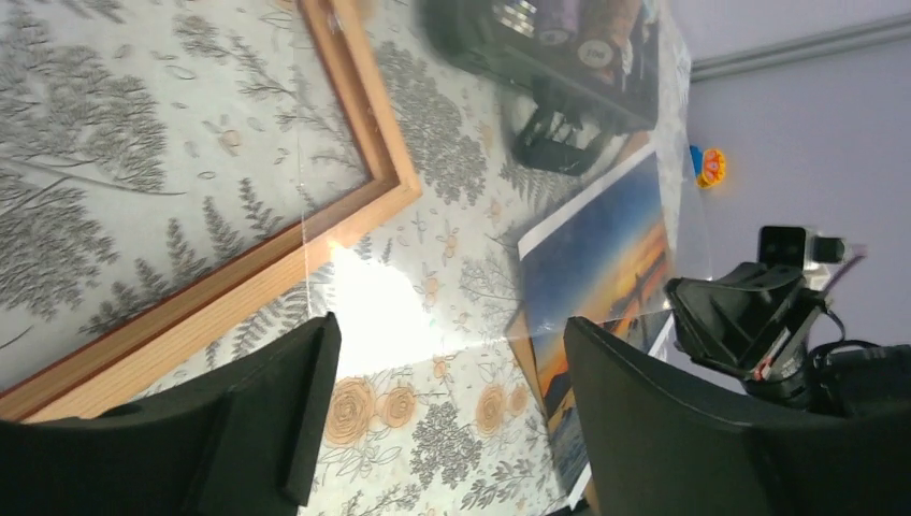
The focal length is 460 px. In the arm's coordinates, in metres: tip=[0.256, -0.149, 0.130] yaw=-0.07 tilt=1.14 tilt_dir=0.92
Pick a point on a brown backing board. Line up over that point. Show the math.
Brown backing board: at (92, 381)
Spot straight below the gripper: (285, 301)
Error right in the picture ≈ -0.073 m
Error up in the picture ≈ -0.023 m
Picture right, in the arm's axes = (cos(yaw), sin(yaw)) = (cos(-0.07), sin(-0.07)) = (0.998, -0.070)
Picture up, in the arm's axes = (-sin(yaw), cos(yaw)) = (0.070, 0.998)
Move = error right * picture right + error up * picture up = -0.073 * (0.998, -0.070) + (-0.023) * (0.070, 0.998) = (-0.074, -0.018) m
Target = tip + move = (0.256, -0.149) + (-0.074, -0.018) = (0.182, -0.167) m
Length of the move = sqrt((-0.074)^2 + (-0.018)^2) = 0.076 m
Lined up to begin with (within 0.02 m)? 0.076 >= 0.02, so no
